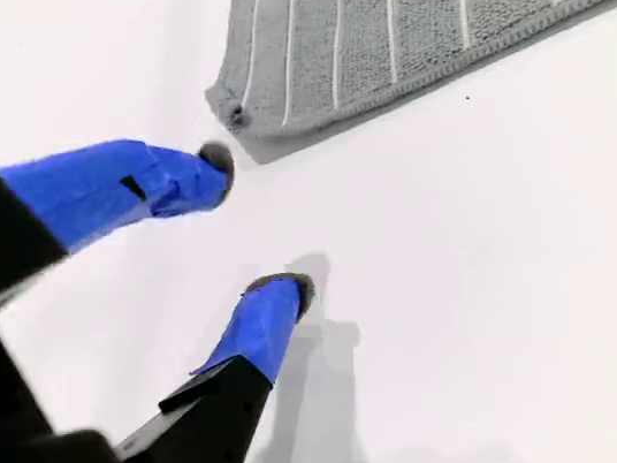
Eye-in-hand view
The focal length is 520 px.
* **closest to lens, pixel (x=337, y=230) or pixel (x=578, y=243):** pixel (x=578, y=243)
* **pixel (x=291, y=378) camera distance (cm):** 15
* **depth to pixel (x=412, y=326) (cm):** 13
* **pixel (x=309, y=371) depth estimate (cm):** 15
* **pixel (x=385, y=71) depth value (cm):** 16
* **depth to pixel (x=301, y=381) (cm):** 15
